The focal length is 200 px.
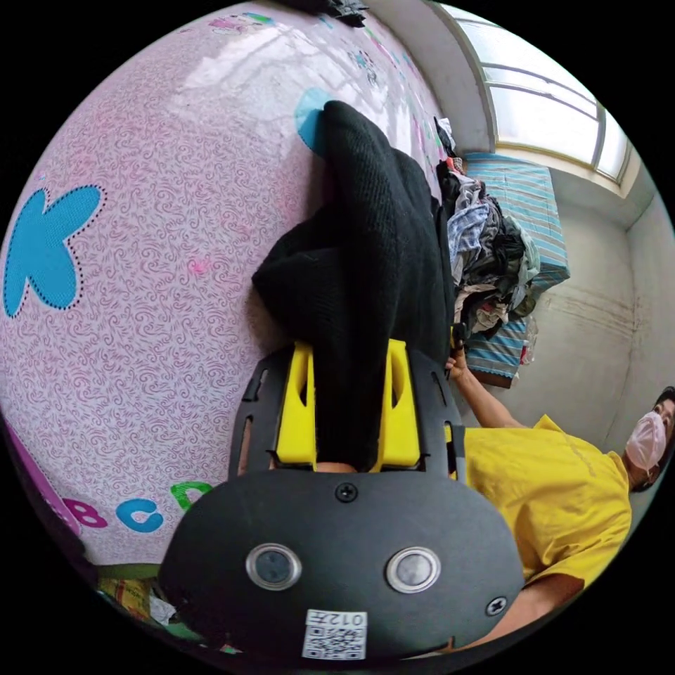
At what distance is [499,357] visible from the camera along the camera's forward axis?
4.668 feet

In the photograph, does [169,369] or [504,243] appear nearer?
[169,369]

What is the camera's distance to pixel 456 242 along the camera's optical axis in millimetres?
736

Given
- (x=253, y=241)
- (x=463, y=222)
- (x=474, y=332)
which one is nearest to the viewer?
(x=253, y=241)

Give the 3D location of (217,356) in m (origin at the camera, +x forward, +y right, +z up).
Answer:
(0.139, -0.100, -0.010)

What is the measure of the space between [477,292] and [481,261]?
285mm

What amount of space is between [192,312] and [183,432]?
97 mm

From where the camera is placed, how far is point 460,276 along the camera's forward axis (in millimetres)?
831

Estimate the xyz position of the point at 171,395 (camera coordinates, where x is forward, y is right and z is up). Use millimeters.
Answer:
(112, -129, -39)

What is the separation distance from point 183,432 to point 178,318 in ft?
0.30

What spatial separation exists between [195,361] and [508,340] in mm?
2014

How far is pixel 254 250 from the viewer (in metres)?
0.15

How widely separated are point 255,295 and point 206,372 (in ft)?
0.25

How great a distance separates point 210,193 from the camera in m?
0.10

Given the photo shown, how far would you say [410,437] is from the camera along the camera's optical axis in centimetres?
6.7

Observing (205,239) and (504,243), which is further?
(504,243)

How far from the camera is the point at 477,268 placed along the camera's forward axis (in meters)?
0.86

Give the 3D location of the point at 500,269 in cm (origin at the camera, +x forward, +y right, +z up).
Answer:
(85.1, 90.0, 41.8)

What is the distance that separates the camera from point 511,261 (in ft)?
2.66

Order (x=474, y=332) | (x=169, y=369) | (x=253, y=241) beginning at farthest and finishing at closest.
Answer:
(x=474, y=332)
(x=253, y=241)
(x=169, y=369)

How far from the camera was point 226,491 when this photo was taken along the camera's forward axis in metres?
0.04

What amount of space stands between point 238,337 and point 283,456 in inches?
4.78
